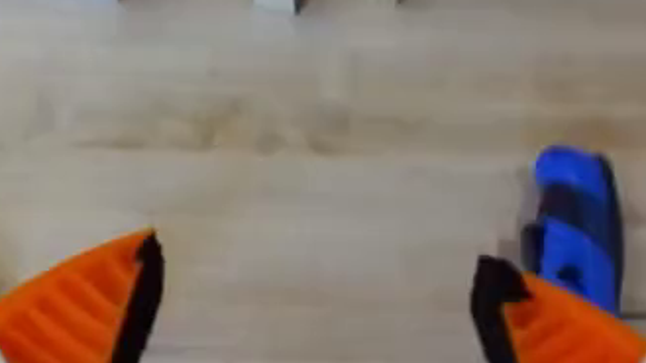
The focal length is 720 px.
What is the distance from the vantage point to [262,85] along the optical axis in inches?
19.08

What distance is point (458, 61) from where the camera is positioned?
1.625 feet

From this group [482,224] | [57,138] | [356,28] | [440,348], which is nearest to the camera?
[440,348]

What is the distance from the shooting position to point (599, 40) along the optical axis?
1.655ft

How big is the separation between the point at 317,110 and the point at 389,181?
0.231 ft

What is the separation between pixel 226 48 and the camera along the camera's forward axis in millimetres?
502

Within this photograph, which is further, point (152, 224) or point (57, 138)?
point (57, 138)

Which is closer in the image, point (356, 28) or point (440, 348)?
point (440, 348)

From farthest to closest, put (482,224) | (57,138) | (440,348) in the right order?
(57,138)
(482,224)
(440,348)

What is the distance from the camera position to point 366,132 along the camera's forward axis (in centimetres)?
46.5

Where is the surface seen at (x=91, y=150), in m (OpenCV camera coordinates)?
(-0.148, -0.020, 0.458)

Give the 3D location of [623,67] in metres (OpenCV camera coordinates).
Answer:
(0.201, -0.076, 0.492)

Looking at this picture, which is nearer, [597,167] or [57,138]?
[597,167]

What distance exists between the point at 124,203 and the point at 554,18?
1.053ft

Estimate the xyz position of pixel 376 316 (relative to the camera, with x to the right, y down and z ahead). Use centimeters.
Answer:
(2.9, 7.6, 39.9)

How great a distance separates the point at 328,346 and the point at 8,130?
254mm

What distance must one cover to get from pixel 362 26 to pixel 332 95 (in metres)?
0.064

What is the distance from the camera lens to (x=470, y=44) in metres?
0.504

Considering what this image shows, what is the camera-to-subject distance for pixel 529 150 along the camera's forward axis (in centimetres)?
45.7

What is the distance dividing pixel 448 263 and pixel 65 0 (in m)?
0.335

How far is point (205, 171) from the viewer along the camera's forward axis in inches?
17.67

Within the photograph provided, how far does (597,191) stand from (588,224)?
0.024 metres

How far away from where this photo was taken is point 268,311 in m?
0.401
